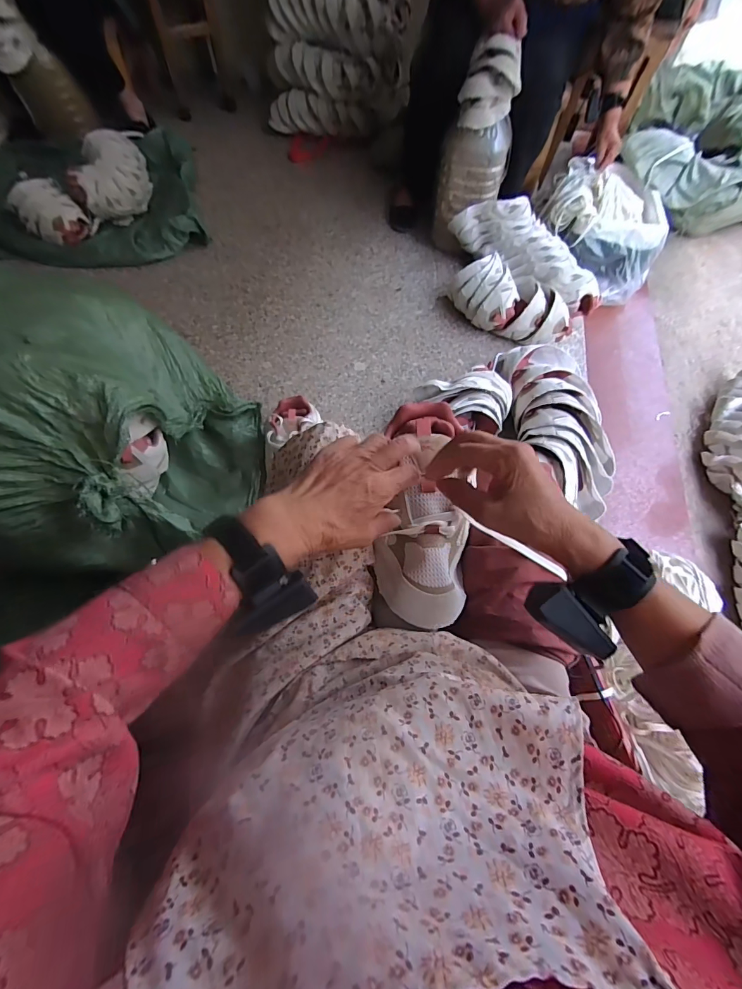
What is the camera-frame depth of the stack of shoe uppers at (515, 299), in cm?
112.1
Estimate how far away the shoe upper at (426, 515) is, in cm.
43.2
